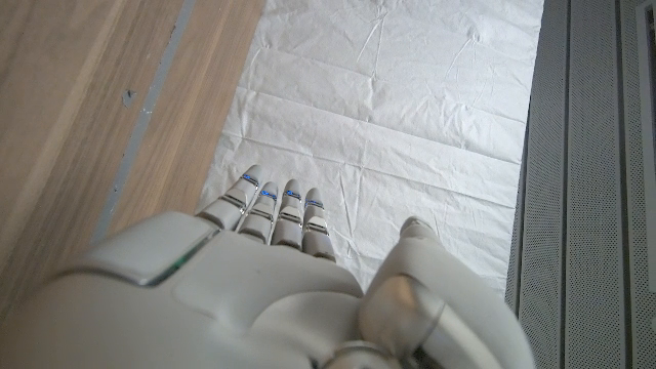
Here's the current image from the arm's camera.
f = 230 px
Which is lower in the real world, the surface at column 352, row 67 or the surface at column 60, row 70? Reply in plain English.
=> The surface at column 60, row 70 is lower.
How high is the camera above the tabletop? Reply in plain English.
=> It's 161 mm up.
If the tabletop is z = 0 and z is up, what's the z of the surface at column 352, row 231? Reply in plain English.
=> Its height is 350 mm.
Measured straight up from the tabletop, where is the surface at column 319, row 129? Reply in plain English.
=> Its height is 211 mm.
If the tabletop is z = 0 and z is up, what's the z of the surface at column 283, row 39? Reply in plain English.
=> Its height is 66 mm.
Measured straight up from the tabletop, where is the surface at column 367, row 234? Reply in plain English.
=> Its height is 390 mm.
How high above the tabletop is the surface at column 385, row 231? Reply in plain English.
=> It's 435 mm up.
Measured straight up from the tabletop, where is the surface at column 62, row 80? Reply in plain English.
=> It's 0 mm up.
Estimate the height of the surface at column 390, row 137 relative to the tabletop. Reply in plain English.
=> It's 399 mm up.
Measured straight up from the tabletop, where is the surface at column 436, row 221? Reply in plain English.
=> It's 575 mm up.
